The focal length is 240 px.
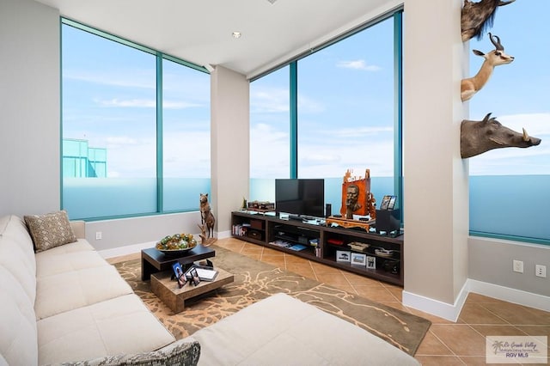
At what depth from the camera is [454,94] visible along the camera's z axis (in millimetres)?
1994

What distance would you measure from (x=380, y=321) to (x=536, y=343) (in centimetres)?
103

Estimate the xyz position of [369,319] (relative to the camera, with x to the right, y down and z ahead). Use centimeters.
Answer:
(77, 111, 199)

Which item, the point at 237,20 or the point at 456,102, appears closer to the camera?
the point at 456,102

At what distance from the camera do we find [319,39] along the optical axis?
3.78 m

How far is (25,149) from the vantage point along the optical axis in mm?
2924

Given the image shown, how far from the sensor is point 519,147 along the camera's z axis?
197 centimetres

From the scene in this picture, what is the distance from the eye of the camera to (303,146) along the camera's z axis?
4.25 m

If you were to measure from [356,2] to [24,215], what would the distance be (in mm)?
4697

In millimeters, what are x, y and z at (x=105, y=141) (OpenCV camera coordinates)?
(-2605, -640, 3756)

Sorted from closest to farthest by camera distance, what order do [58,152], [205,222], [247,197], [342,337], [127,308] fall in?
1. [342,337]
2. [127,308]
3. [58,152]
4. [205,222]
5. [247,197]

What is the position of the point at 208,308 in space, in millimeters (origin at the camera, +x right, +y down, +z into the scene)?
(-583, 1102, 2143)

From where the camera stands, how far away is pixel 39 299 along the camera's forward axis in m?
1.50

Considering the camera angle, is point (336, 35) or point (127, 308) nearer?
point (127, 308)

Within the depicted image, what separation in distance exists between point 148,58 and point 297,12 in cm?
264

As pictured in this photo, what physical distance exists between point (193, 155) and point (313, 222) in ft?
8.86

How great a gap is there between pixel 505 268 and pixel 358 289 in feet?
4.42

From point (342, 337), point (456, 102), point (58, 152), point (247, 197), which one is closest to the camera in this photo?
point (342, 337)

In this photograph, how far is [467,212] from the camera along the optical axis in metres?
2.52

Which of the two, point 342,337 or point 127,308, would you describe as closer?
point 342,337

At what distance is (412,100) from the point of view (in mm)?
2180

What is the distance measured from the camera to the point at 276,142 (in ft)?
15.5

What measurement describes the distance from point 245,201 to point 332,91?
2.57 m
